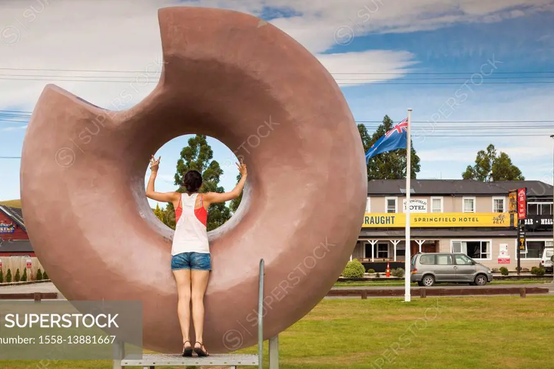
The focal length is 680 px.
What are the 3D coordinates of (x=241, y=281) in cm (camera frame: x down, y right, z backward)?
(89, -32, -620)

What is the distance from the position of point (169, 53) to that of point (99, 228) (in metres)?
1.73

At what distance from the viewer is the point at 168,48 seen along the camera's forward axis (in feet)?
19.7

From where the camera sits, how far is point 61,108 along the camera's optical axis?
636 cm

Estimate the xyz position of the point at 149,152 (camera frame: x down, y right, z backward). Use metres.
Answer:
(-0.31, -1.26, -6.71)

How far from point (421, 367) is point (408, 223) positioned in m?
9.73

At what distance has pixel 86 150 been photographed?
6338mm

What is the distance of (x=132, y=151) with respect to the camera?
257 inches

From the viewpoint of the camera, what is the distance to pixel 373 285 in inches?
1074

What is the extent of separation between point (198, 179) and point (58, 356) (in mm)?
5986

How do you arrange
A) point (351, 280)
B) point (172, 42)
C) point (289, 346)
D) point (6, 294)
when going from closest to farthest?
1. point (172, 42)
2. point (289, 346)
3. point (6, 294)
4. point (351, 280)

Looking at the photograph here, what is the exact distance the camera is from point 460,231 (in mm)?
39772

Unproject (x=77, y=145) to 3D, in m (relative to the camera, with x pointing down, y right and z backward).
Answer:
(-0.36, -1.86, -6.33)

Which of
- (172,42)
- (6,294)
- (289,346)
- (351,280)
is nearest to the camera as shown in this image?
(172,42)

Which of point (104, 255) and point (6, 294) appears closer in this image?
point (104, 255)

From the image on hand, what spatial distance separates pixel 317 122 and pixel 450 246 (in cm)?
3467

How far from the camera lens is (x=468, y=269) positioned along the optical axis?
26.9 metres

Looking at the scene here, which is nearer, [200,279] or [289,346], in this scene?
[200,279]

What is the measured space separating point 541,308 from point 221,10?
1408cm

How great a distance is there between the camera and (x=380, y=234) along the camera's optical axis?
38879 mm

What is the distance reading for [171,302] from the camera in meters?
6.19

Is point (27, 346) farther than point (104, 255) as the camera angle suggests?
Yes

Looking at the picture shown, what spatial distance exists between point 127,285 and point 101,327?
50 cm
